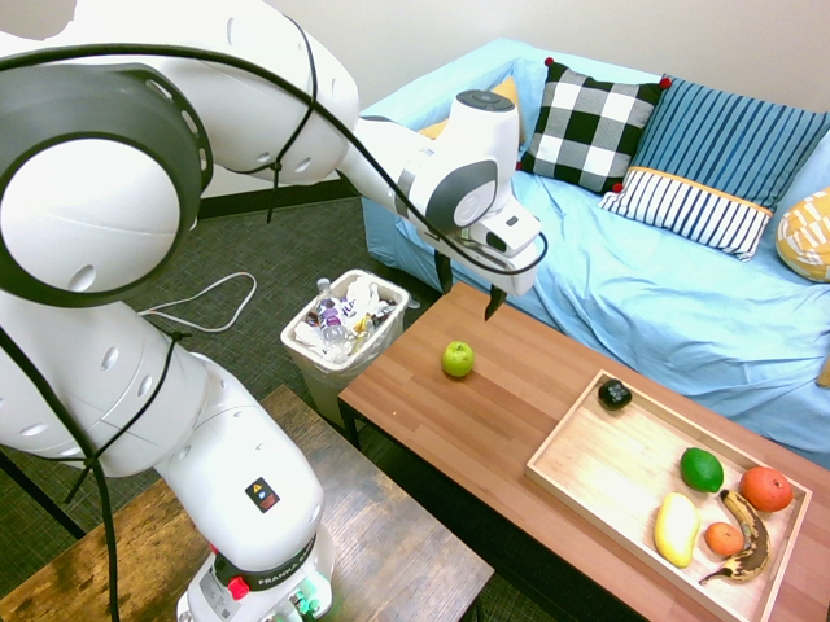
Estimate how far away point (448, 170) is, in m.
0.556
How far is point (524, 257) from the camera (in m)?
0.685
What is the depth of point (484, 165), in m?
0.577
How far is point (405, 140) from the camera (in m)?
0.591
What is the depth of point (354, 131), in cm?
38.7
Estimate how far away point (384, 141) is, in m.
0.598
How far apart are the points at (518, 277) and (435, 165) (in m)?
0.216
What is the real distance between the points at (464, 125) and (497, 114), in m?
0.038
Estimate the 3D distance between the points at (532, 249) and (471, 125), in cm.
19.8
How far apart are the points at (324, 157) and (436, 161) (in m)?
0.207
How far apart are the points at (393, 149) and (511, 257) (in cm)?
21.2
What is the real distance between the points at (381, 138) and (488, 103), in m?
0.128
